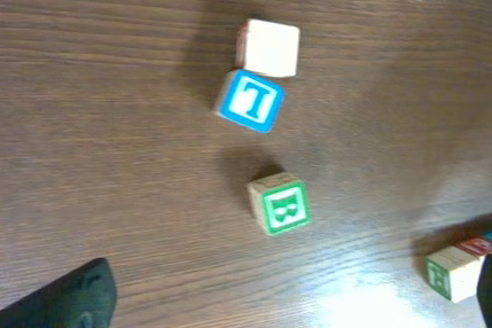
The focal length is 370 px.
How big is the sideways gap from the hand to the blue-faced block at (250, 98), and which way? (in centimetres)
Answer: 2.9 cm to the left
Before grasping the green-lettered block at (279, 194), should you move the gripper right? Yes or no?
Answer: No
